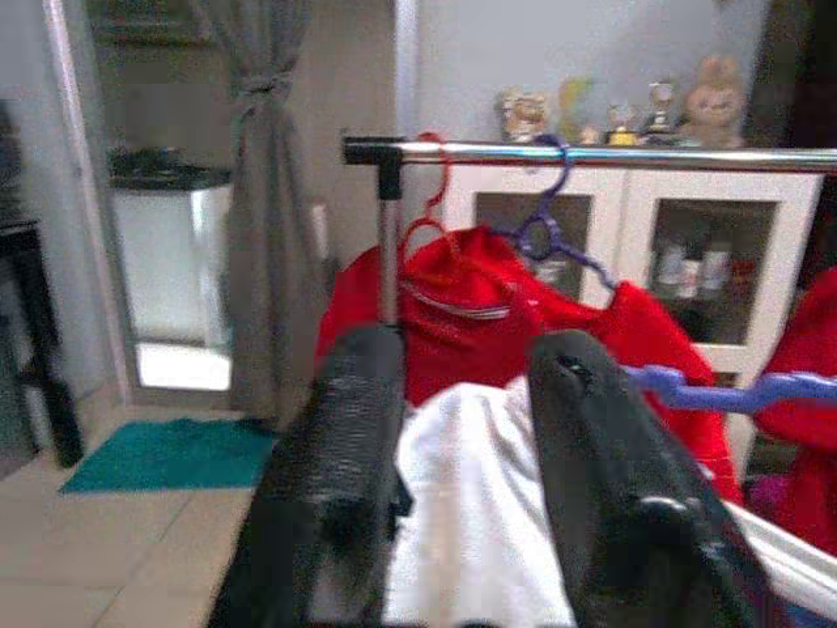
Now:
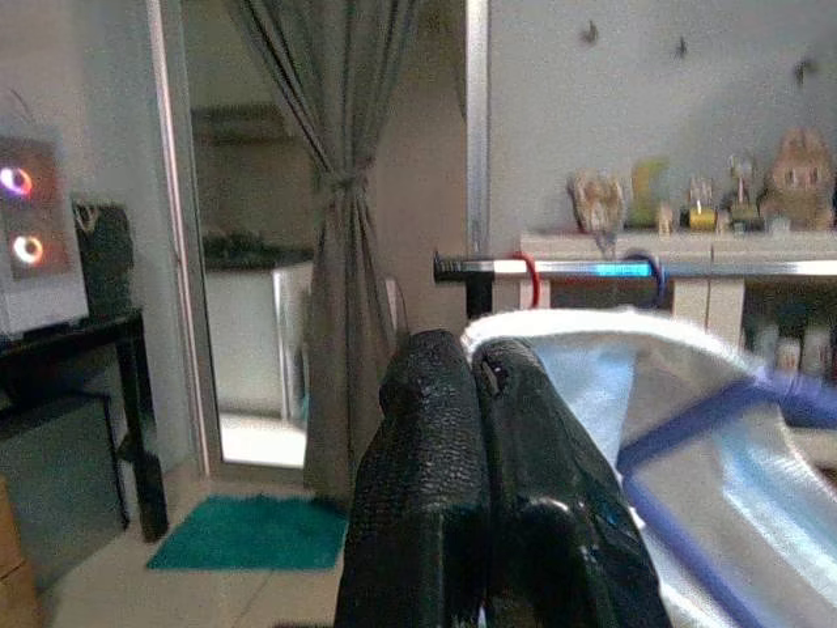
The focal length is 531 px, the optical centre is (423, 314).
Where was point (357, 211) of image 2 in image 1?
[278, 120]
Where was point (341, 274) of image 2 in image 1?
[263, 189]
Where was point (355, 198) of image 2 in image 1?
[276, 106]
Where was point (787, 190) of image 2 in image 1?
[701, 115]
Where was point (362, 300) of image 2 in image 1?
[285, 217]
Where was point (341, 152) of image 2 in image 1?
[261, 56]
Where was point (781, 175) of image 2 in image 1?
[695, 100]
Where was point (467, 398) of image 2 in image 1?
on the gripper
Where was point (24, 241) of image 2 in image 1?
out of view
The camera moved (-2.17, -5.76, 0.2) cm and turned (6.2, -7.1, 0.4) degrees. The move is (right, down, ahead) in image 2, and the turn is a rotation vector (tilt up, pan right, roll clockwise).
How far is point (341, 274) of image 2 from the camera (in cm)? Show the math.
Match in image 1: (263, 189)
Lens distortion: small
Without the rotation = (263, 189) rotated by (-6.2, 7.1, -0.4) degrees = (334, 252)
Parallax in y = 252 − 274 = -22 px
Pixels from centre = 252 − 314 = -62 px
Depth = (focal length × move down − pixels from centre × move ahead) ÷ parallax = (531 × (-5.76) − (-62) × 0.2) ÷ (-22) = (-3058.56 − (-12.4)) ÷ (-22) = -3046.16 ÷ (-22) = 138.5 cm
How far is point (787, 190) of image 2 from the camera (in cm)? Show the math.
Match in image 1: (701, 115)
Lens distortion: small
Without the rotation = (701, 115) rotated by (-6.2, 7.1, -0.4) degrees = (778, 164)
Parallax in y = 164 − 190 = -26 px
Pixels from centre = 164 − 314 = -150 px
Depth = (focal length × move down − pixels from centre × move ahead) ÷ parallax = (531 × (-5.76) − (-150) × 0.2) ÷ (-26) = (-3058.56 − (-30)) ÷ (-26) = -3028.56 ÷ (-26) = 116.5 cm
